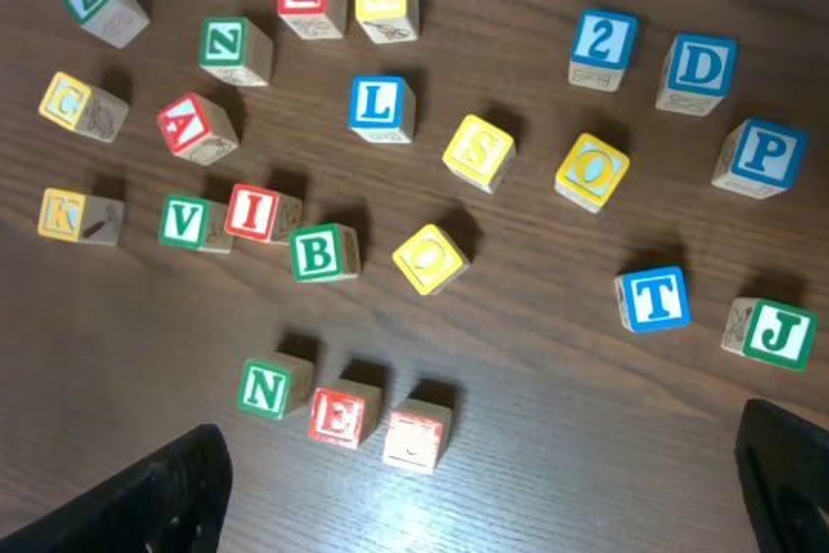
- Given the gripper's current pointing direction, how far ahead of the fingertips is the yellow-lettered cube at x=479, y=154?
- 20.2 cm
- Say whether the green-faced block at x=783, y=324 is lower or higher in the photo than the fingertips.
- higher
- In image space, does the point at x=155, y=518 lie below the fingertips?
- yes
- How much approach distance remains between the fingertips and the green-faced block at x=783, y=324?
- 14.3 cm
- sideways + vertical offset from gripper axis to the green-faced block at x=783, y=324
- 15.5 cm right and 5.4 cm down
